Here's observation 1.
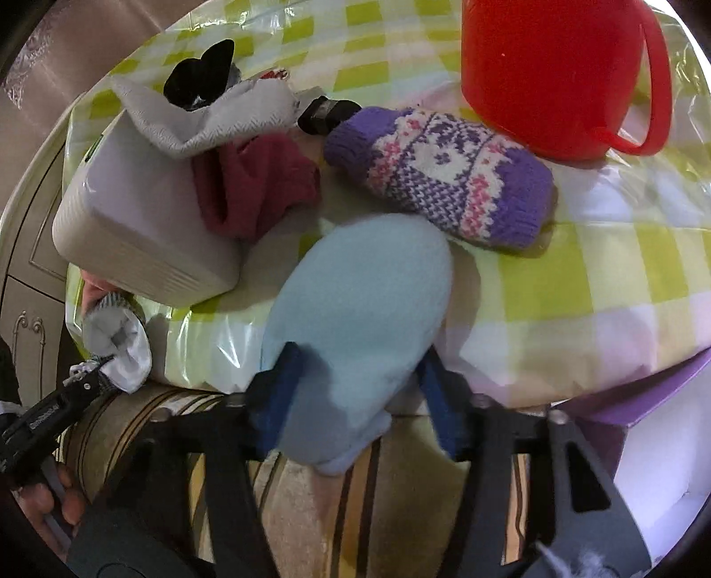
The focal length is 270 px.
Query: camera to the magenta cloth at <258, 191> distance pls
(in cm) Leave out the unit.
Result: 15.2
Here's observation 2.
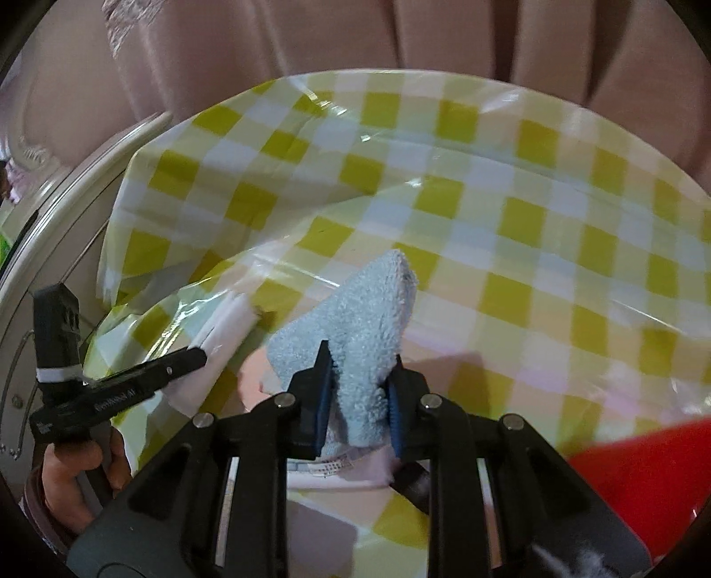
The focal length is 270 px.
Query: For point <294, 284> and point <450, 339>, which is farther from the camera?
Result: point <294, 284>
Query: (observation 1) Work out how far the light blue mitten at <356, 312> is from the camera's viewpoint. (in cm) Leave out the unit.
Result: 10.4
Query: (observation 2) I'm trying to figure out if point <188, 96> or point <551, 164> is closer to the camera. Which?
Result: point <551, 164>
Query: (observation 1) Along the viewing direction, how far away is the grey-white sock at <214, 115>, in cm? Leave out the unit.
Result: 8.4
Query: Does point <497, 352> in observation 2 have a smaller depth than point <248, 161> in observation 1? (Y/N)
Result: N
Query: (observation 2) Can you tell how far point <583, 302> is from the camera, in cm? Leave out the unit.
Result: 23.3
